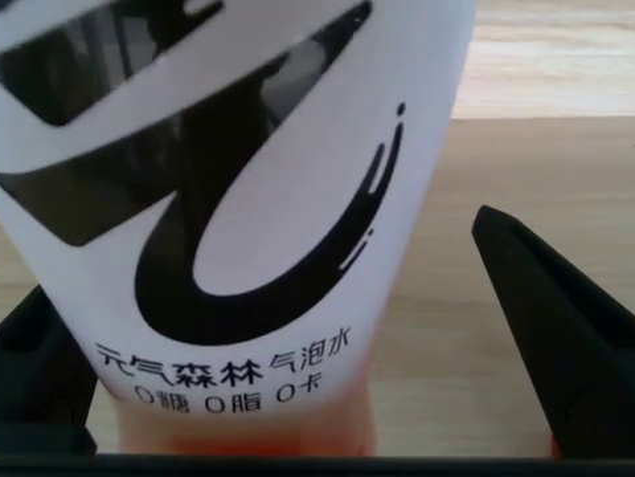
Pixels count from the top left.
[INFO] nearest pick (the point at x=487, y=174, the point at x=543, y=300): the point at x=543, y=300
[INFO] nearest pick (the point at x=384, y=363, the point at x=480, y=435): the point at x=480, y=435
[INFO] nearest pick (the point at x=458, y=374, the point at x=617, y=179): the point at x=458, y=374
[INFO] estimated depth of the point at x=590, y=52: 346 millimetres
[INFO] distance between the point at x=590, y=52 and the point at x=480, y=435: 324 millimetres
